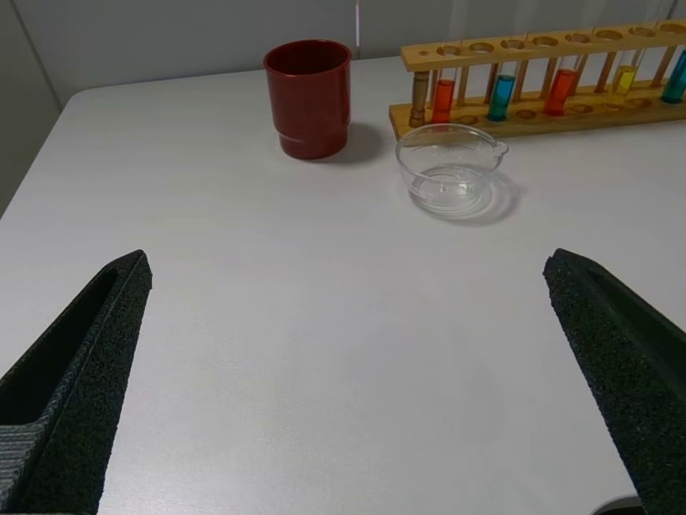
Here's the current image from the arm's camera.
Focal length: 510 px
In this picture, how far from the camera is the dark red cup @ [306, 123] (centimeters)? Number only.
47.6

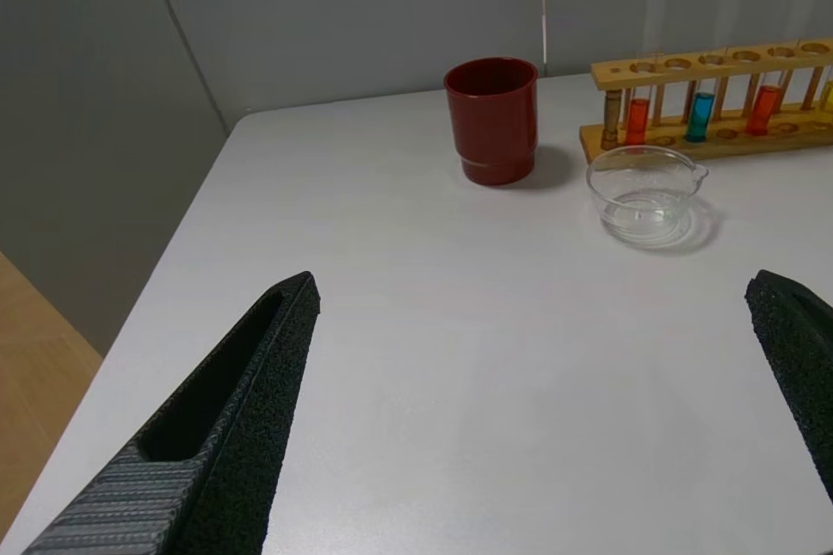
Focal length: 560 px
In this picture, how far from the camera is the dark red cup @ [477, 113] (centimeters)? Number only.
46.0

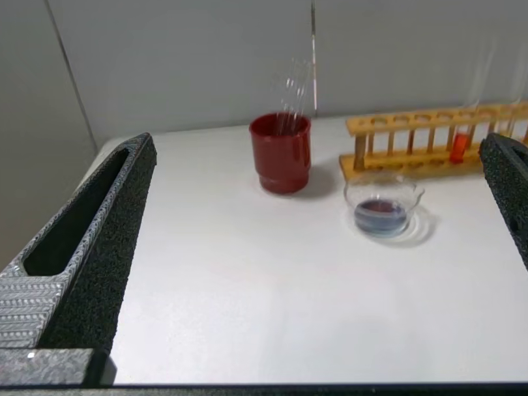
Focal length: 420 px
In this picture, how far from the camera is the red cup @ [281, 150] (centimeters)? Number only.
53.0

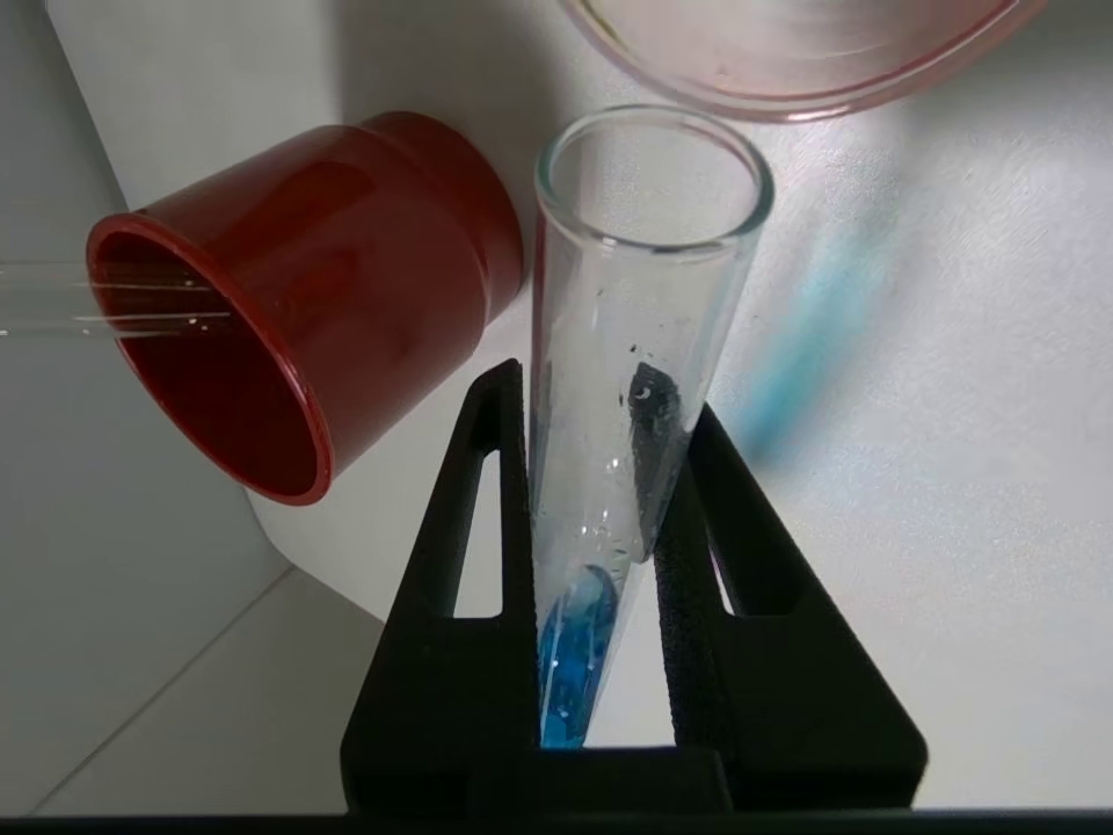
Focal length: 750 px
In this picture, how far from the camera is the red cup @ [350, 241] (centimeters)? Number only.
17.3

